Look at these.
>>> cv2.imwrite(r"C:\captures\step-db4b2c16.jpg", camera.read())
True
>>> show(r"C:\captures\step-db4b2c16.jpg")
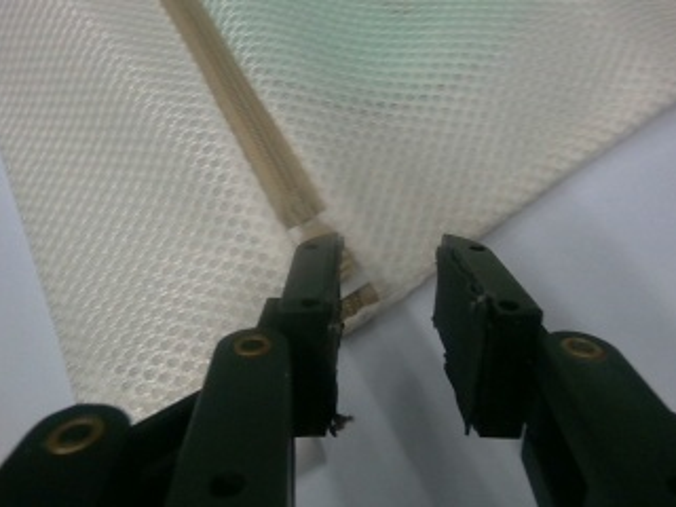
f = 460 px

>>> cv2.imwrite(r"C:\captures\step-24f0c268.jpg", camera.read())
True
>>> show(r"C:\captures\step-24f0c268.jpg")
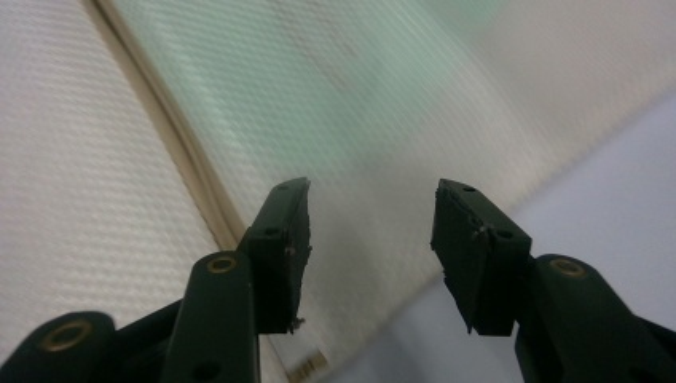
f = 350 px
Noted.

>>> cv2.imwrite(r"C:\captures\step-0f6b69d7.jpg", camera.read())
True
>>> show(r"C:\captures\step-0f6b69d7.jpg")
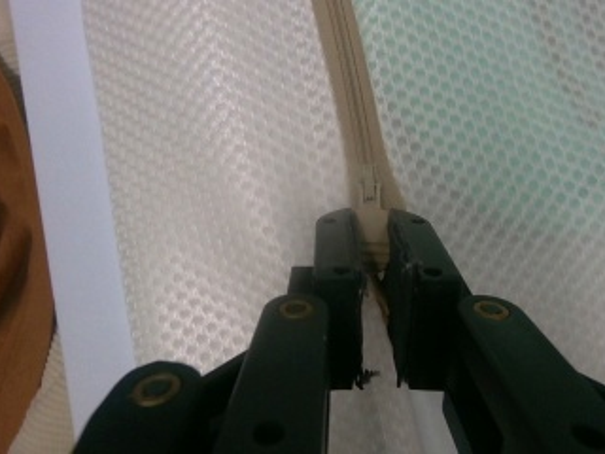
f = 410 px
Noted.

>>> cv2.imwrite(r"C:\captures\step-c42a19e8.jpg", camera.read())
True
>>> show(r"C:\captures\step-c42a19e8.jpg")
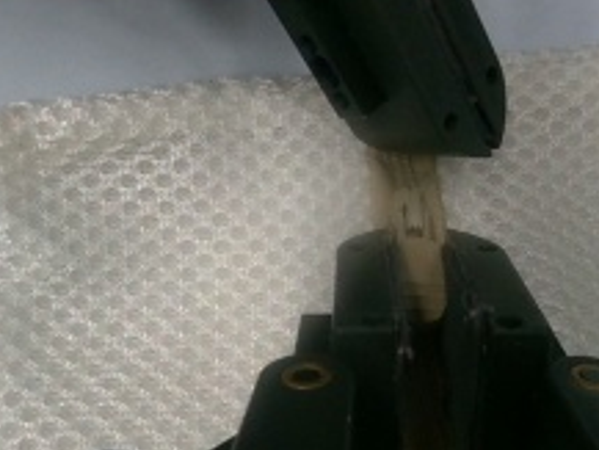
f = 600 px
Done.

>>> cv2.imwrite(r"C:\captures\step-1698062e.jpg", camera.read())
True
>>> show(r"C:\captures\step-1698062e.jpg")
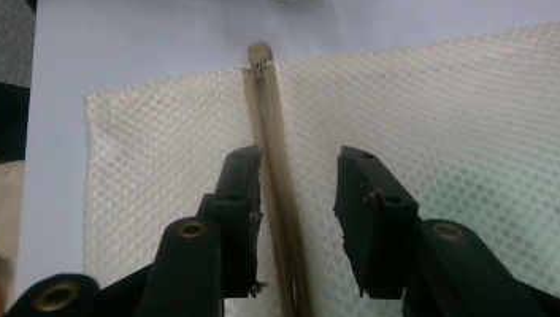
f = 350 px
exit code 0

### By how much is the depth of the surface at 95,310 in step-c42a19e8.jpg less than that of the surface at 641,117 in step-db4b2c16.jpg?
4.1 centimeters

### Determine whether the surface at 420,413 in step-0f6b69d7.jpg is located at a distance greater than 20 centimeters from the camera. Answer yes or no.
no

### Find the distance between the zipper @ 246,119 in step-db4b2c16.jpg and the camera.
15.7 centimeters

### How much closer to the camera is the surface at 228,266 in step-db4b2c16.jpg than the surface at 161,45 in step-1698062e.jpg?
4.8 centimeters

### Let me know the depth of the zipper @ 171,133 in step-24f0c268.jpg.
15.2 centimeters

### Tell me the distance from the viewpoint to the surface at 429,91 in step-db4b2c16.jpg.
16.2 centimeters

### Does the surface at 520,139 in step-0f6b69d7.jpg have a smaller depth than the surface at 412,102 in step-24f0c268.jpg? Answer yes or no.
yes

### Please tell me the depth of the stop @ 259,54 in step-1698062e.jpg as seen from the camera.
17.5 centimeters

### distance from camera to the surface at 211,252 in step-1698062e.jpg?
6.6 centimeters

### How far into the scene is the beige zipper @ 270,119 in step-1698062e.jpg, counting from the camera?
15.8 centimeters

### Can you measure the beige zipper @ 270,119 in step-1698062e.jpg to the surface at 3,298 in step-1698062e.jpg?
18.7 centimeters

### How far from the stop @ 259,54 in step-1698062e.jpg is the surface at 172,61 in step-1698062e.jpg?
4.5 centimeters

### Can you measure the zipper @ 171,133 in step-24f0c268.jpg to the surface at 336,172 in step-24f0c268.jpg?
7.5 centimeters

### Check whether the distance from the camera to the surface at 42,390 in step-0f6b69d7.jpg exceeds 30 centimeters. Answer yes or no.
no

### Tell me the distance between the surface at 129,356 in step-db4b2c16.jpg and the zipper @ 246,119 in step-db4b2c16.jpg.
8.5 centimeters

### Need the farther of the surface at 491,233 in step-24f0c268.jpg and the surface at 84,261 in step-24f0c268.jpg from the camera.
the surface at 84,261 in step-24f0c268.jpg

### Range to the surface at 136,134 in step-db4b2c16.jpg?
16.2 centimeters

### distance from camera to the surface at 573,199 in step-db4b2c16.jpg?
15.6 centimeters

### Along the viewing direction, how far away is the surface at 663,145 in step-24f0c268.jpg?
17.6 centimeters

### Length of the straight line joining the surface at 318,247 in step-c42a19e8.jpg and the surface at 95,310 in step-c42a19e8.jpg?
4.5 centimeters

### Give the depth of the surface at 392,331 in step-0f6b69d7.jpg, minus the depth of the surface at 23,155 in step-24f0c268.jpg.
-5.8 centimeters

